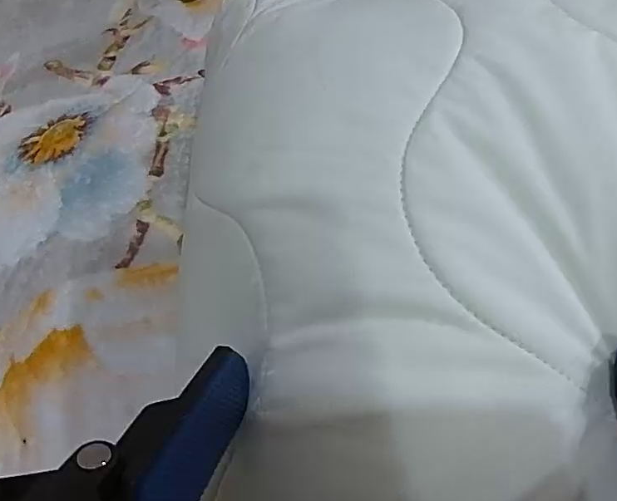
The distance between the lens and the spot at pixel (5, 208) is 32.0 centimeters.
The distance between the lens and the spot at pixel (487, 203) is 11.4 centimeters.
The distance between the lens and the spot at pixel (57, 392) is 22.1 centimeters.
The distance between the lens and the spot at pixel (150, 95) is 38.5 centimeters.
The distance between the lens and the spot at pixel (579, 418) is 9.1 centimeters.
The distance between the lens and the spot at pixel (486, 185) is 11.6 centimeters.
